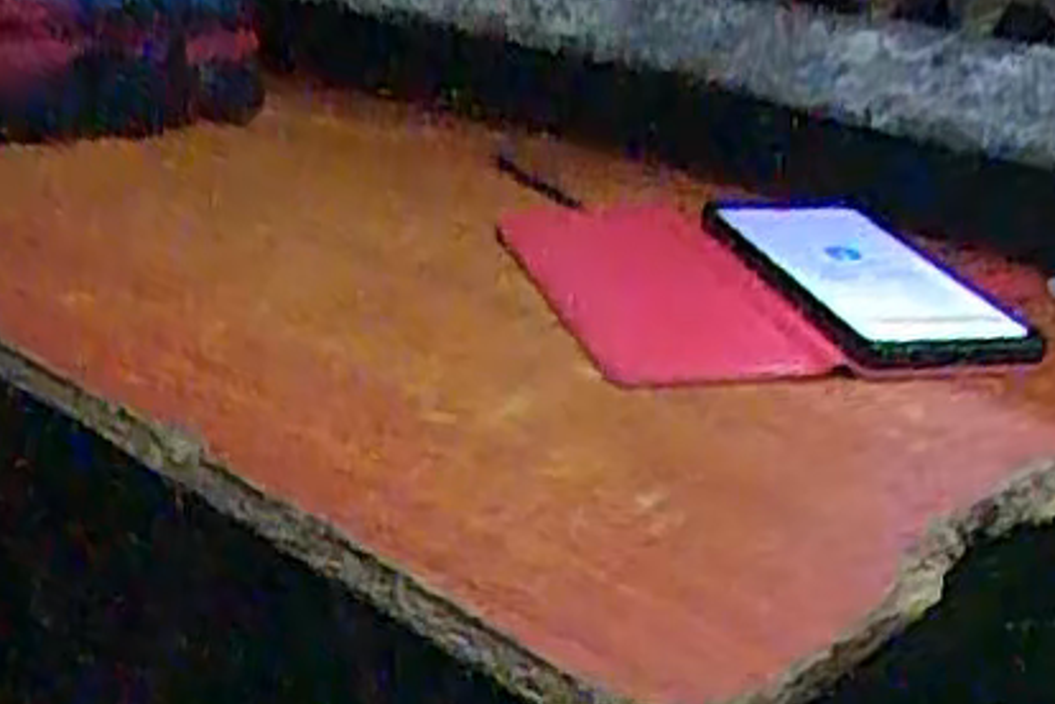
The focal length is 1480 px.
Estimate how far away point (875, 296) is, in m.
0.609
